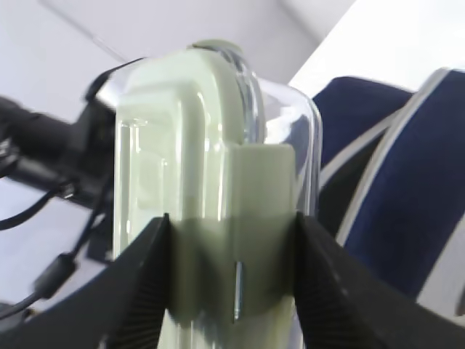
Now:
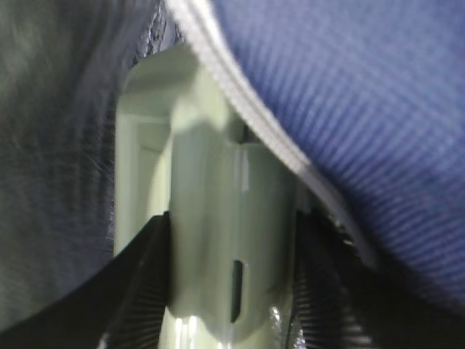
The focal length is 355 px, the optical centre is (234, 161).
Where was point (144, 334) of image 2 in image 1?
on the gripper
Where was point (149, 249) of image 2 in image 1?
on the gripper
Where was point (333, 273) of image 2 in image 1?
on the gripper
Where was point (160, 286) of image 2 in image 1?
on the gripper
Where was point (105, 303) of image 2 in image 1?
on the gripper
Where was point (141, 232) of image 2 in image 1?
on the gripper
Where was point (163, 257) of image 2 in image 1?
on the gripper
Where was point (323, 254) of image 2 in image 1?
on the gripper
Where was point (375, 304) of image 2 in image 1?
on the gripper
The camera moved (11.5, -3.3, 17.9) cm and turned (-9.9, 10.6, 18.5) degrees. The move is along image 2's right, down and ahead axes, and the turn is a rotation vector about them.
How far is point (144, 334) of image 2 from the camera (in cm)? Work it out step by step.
In image 1: it moves with the camera, so can't triangulate
Depth by eye ≈ 8.3 cm
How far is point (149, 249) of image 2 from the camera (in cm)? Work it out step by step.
In image 1: it moves with the camera, so can't triangulate
Depth by eye ≈ 9.2 cm
